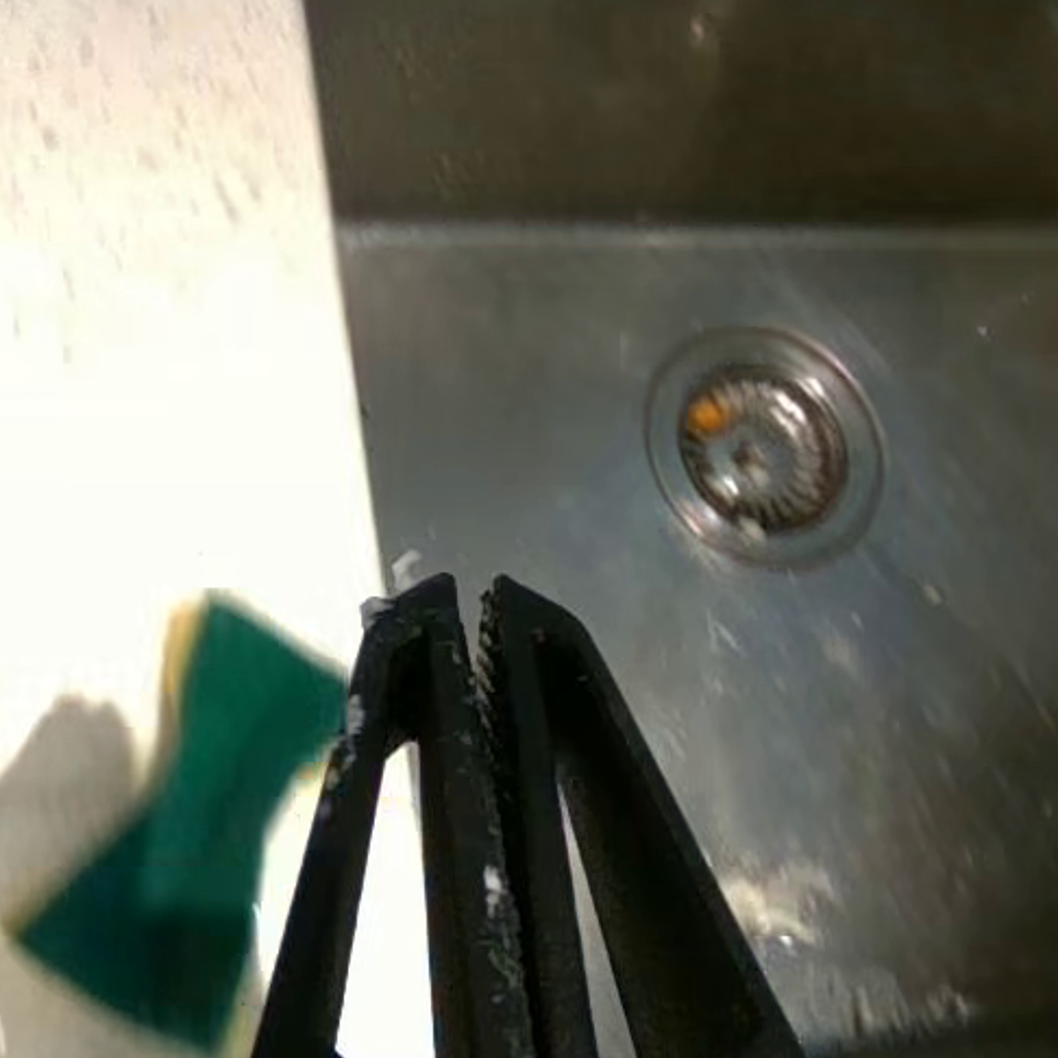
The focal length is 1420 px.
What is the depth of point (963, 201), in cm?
65.3
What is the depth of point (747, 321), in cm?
65.0
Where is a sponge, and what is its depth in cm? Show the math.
Position in the image: (186, 850)
Edge pixels: (107, 1009), (298, 642)
Span in the image = √((298 - 107)² + (1009 - 642)²) = 414 px
Real span ≈ 9.0 cm
Distance from the camera = focal length × real span / span in the image = 1420 × 9.0 / 414 = 30.9 cm
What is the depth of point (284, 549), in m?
0.340
